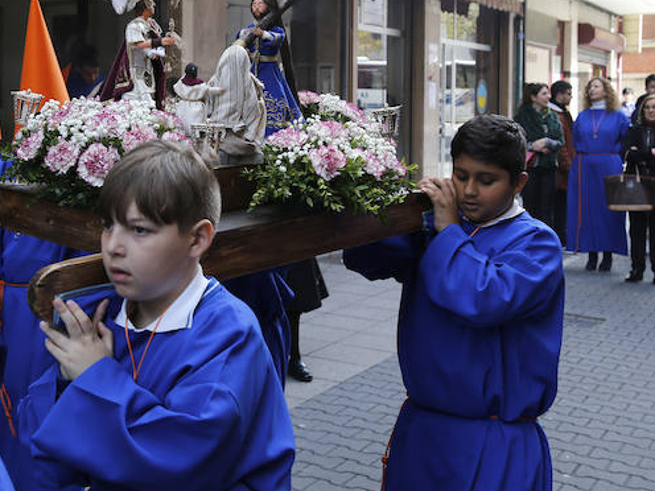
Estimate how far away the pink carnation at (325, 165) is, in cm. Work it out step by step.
Edges: (309, 161), (347, 161)
Actual size ≈ 11.1 cm
Apparent size = 347 - 309 = 38 px
Focal length ≈ 990 px
Distance = focal length * actual size / apparent size = 990 * 11.1 / 38 = 289.2 cm
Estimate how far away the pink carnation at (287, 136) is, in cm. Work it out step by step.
Edges: (264, 143), (307, 132)
Actual size ≈ 13.8 cm
Apparent size = sqrt((307 - 264)^2 + (143 - 132)^2) = 44 px
Distance = focal length * actual size / apparent size = 990 * 13.8 / 44 = 310.5 cm
